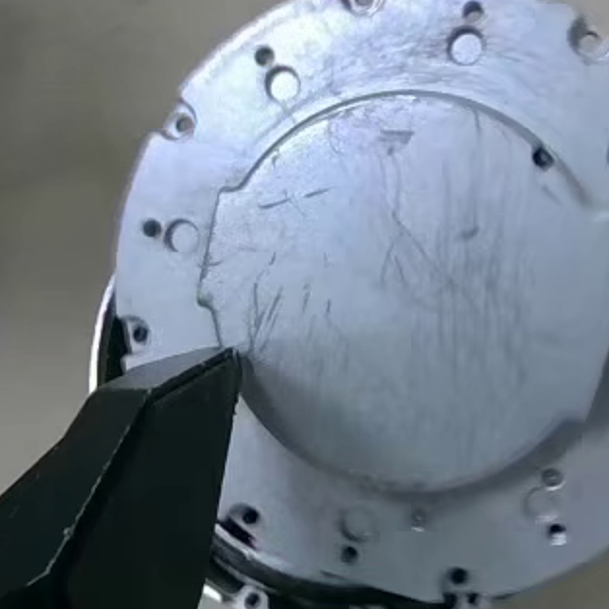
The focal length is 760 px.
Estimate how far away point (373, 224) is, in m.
0.099
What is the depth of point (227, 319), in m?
0.103
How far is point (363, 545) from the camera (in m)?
0.104
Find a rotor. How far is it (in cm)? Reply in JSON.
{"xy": [421, 293], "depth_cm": 9.7}
